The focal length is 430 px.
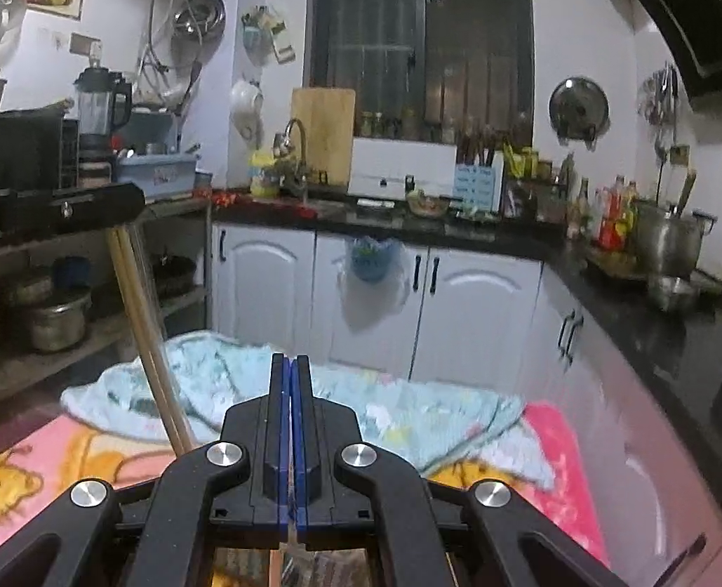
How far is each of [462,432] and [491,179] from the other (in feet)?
4.902

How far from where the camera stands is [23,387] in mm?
801

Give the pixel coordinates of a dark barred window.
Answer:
(423, 5)

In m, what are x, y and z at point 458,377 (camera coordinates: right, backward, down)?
(0.375, -1.589, 0.317)

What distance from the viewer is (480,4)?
1742mm

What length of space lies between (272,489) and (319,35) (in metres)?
2.334

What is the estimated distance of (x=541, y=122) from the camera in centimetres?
175.0

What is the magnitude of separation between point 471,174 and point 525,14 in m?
0.884

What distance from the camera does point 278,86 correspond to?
1941mm

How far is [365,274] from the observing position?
1.476 metres

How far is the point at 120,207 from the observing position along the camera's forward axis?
165 mm

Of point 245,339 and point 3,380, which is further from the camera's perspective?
point 245,339

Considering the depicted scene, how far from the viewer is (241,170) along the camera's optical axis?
6.421 feet

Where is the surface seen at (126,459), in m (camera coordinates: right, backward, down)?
(-0.311, -0.498, 0.237)

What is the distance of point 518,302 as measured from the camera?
56.99 inches

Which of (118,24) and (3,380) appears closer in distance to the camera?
(3,380)

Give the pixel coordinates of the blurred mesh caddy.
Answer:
(328, 581)

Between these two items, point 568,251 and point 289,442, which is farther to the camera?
point 568,251

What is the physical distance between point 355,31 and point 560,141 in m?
1.187
